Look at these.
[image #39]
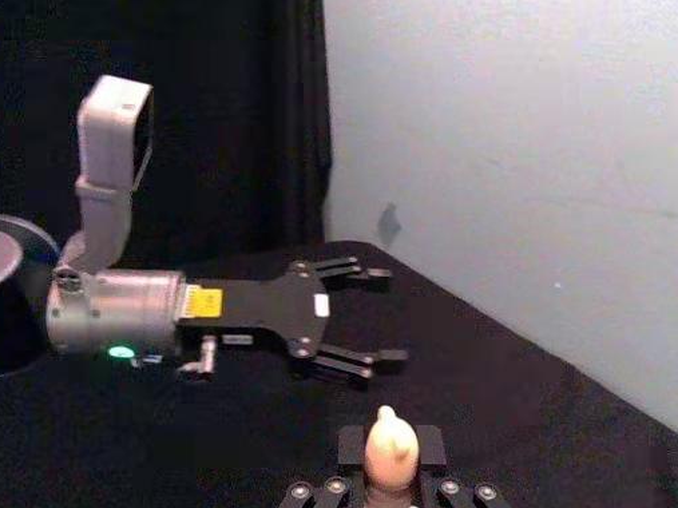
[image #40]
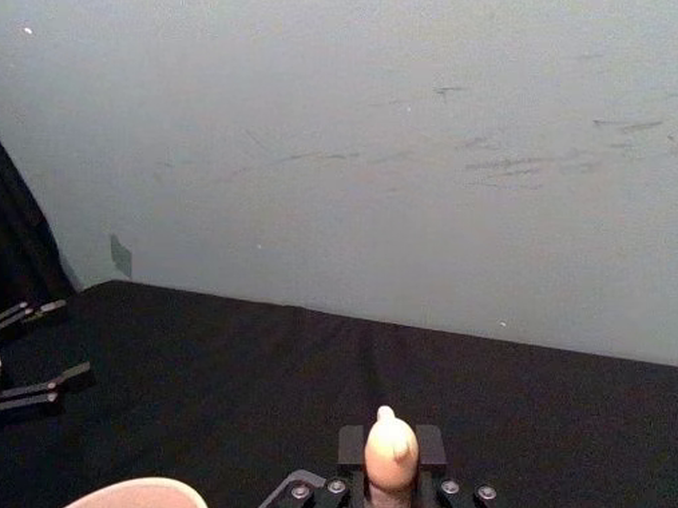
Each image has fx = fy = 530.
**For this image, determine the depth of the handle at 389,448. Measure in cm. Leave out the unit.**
14.0

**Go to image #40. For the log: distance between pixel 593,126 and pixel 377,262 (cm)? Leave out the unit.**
23.9

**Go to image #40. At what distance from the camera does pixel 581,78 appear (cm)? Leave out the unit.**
33.4

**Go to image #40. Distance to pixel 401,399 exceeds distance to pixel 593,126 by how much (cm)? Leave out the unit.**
8.3

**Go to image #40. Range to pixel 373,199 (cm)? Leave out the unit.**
48.6

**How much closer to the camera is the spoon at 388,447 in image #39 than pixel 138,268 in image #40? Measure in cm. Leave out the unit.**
68.8

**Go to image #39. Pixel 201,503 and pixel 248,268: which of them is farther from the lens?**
pixel 248,268

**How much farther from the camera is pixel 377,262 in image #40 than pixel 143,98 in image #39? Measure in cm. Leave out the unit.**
26.2

